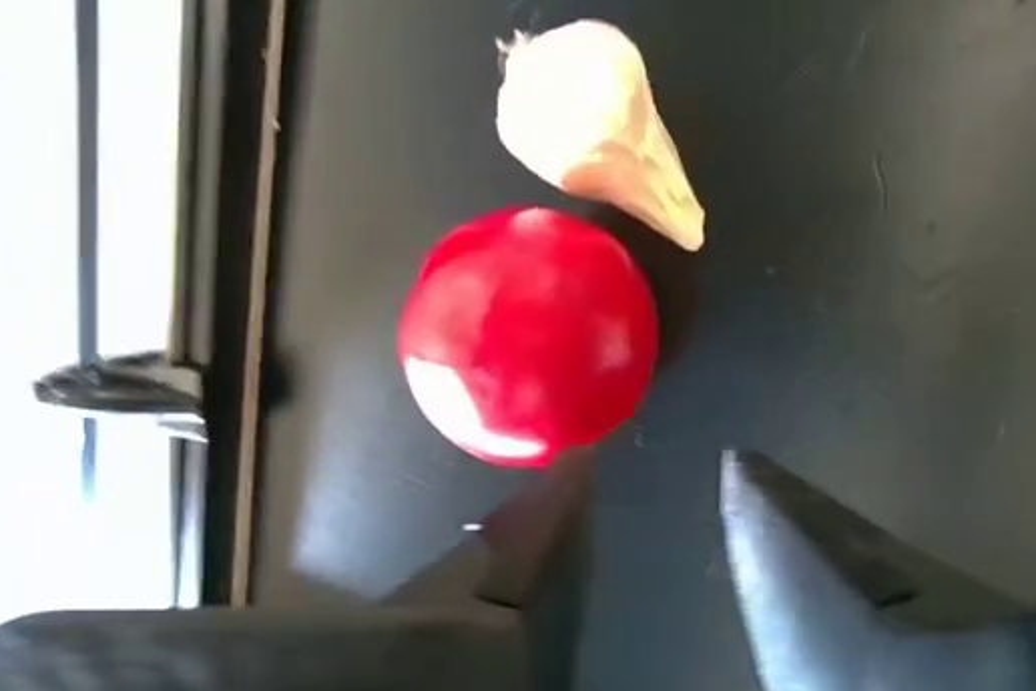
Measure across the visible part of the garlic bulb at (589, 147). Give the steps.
Real span ≈ 3.5 cm
Edges: (533, 170), (660, 119)
Span in the image = √((660 − 533)² + (170 − 119)²) = 137 px
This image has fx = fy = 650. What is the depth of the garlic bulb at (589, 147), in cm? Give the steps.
Distance = focal length × real span ÷ span in the image = 650 × 3.5 ÷ 137 = 16.6 cm
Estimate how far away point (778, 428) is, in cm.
18.1
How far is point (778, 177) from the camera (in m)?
0.17
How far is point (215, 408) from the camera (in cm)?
24.4
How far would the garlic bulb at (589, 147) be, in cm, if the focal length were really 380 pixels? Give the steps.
Distance = focal length × real span ÷ span in the image = 380 × 3.5 ÷ 137 = 9.7 cm
